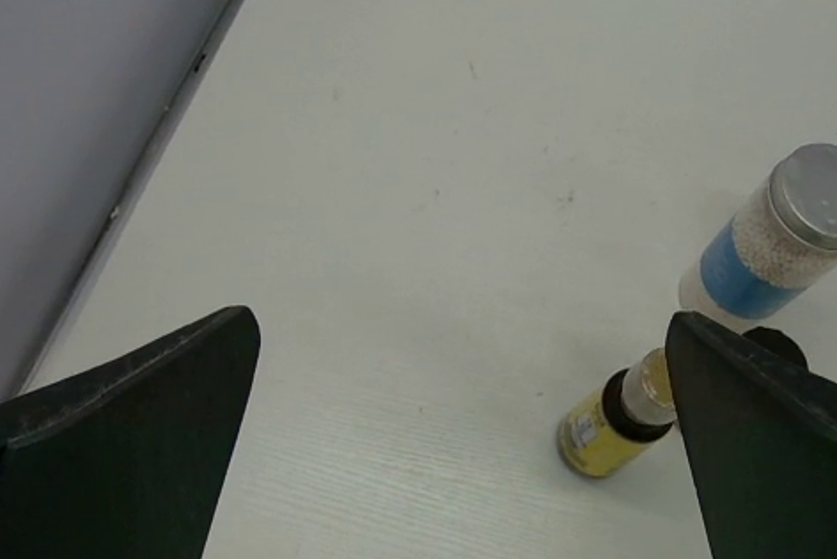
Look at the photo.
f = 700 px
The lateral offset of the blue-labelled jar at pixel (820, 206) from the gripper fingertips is 6.6 inches right.
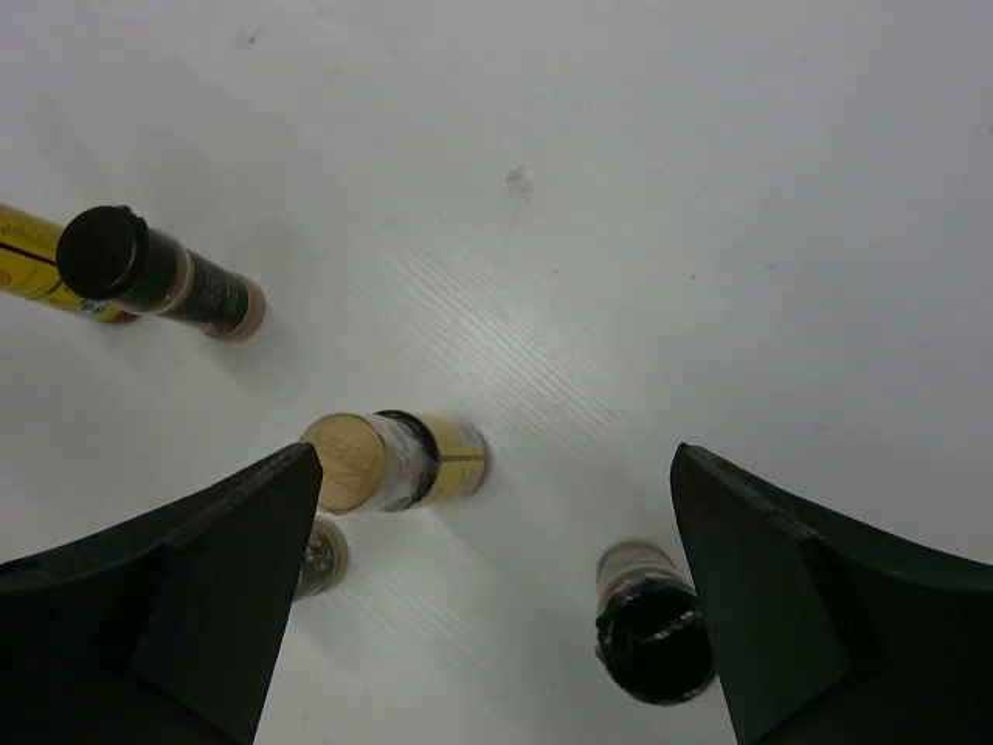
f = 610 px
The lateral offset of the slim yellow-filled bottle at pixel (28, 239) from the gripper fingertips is 8.5 inches left.
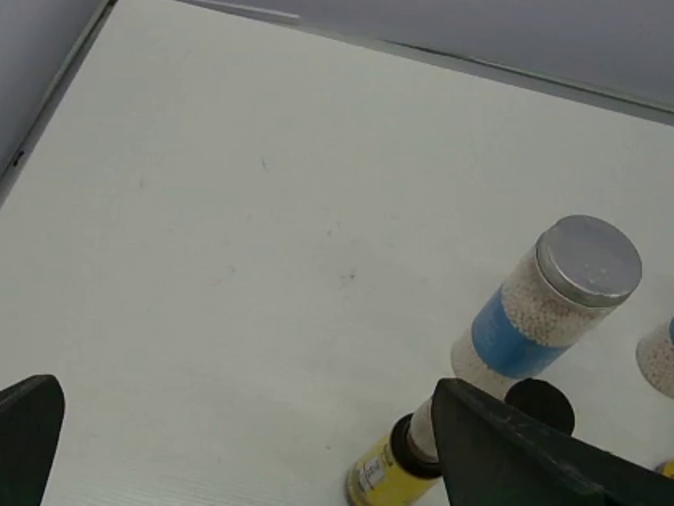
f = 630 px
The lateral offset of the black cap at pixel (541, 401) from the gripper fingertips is 6.2 inches right.
